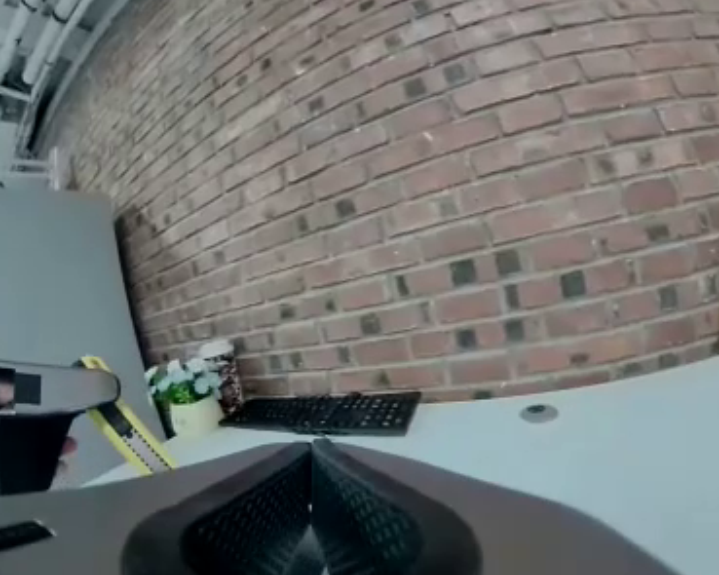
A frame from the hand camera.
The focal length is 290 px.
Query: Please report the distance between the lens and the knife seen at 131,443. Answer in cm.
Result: around 15.4 centimetres
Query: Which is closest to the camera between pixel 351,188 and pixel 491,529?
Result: pixel 491,529
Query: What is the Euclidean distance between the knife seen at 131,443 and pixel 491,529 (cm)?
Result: around 22.1 centimetres
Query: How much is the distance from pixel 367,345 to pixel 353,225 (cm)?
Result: around 24.0 centimetres
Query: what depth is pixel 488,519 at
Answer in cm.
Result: around 5.8 centimetres
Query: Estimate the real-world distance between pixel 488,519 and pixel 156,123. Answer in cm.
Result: around 110.8 centimetres
